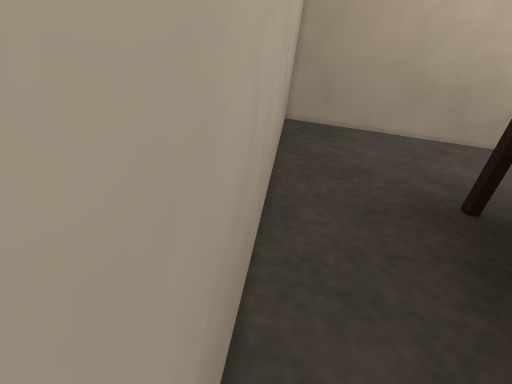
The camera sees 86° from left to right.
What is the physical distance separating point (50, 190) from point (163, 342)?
129 millimetres

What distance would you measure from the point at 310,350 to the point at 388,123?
2.274 m

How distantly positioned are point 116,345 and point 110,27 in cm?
10.6

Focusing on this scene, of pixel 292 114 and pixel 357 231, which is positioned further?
pixel 292 114

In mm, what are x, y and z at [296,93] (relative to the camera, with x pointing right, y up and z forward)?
(357, 868, 2412)

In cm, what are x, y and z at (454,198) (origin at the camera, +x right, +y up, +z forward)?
(105.1, -3.4, 145.0)

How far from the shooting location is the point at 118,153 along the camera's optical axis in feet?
0.274

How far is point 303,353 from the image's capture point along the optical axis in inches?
25.19

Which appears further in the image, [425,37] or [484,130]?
[484,130]

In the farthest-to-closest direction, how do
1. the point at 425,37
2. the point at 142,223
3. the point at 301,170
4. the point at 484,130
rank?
the point at 484,130 > the point at 425,37 > the point at 301,170 > the point at 142,223

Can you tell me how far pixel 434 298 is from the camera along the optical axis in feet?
2.725

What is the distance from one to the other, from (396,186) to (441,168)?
22.98 inches

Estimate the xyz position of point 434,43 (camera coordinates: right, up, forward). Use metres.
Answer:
(1.364, 1.135, 2.092)

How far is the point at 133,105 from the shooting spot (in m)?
0.087

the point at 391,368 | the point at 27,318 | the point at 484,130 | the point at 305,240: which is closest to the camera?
the point at 27,318

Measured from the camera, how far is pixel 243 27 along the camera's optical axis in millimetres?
222

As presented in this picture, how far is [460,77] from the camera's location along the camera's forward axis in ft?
7.125

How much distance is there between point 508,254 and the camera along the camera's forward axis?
1068 millimetres

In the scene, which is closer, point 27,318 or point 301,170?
point 27,318

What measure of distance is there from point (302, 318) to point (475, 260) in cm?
75.3

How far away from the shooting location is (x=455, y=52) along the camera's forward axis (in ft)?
6.887

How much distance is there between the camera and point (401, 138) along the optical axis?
236.7cm

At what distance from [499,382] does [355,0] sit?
7.691 feet
